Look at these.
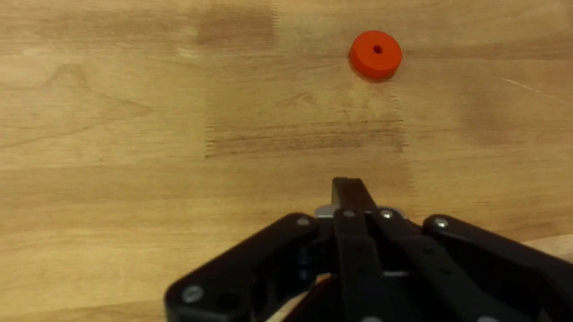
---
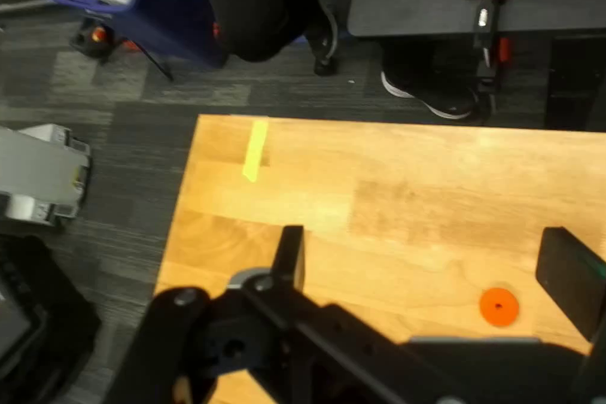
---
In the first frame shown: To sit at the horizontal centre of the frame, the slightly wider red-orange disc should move left.
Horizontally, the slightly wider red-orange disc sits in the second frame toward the right.
